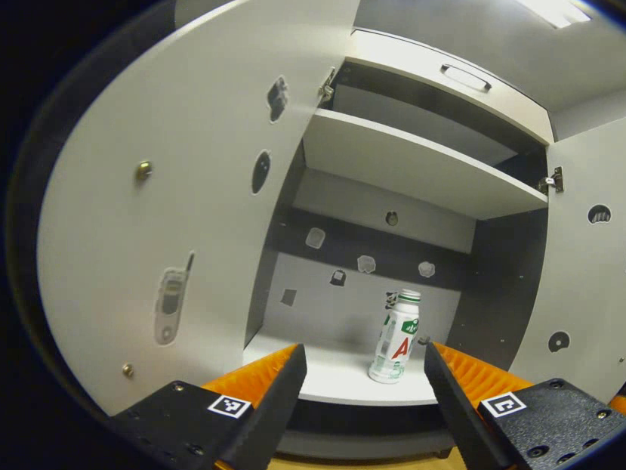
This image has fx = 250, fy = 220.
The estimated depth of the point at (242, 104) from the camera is thirteen centimetres.
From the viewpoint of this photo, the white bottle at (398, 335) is thirty-five centimetres away.
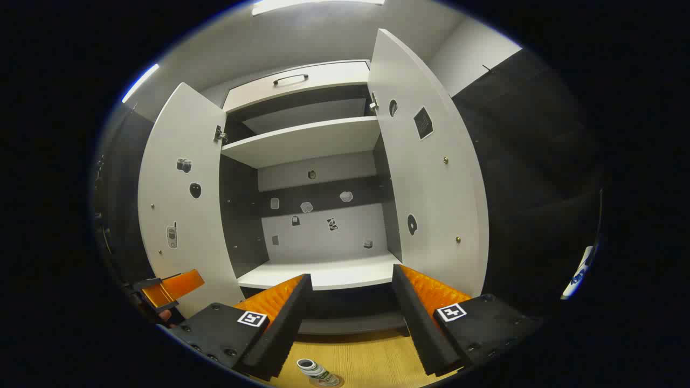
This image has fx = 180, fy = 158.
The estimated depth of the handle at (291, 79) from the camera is forty-five centimetres.
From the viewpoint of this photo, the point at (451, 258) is nineteen centimetres away.
